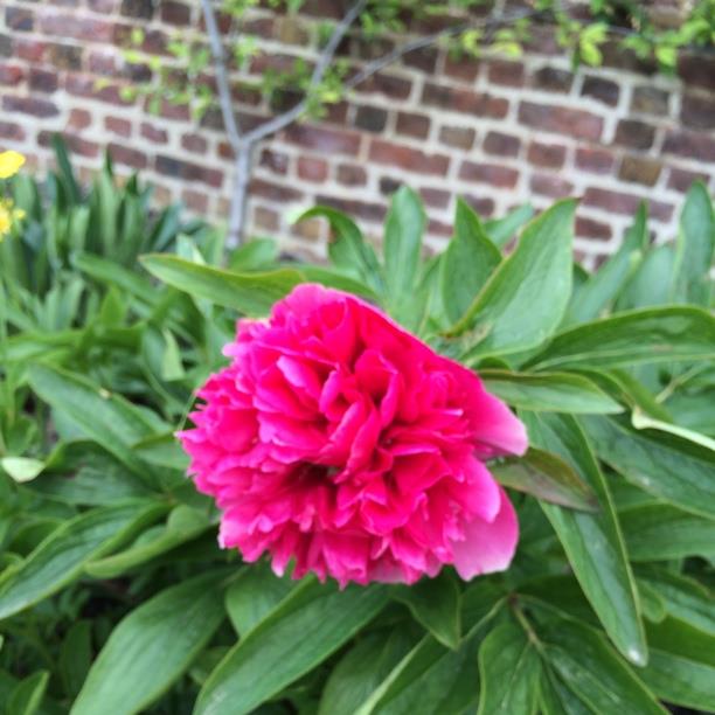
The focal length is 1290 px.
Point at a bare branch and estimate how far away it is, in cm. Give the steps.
Location: (434, 40)
Endpoints: (345, 84), (541, 12)
Span in pixels = sqrt((541 - 345)^2 + (84 - 12)^2) = 209 px
Real span: about 50.4 cm
Depth = focal length * real span / span in pixels = 1290 * 50.4 / 209 = 311.1 cm
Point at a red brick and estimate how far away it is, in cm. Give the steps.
Location: (625, 203)
Endpoints: (584, 195), (672, 213)
Span in pixels = sqrt((672 - 584)^2 + (213 - 195)^2) = 90 px
Real span: about 21.5 cm
Depth = focal length * real span / span in pixels = 1290 * 21.5 / 90 = 308.2 cm
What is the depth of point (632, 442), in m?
1.156
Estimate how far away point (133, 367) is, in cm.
167.4
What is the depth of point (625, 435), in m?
1.164
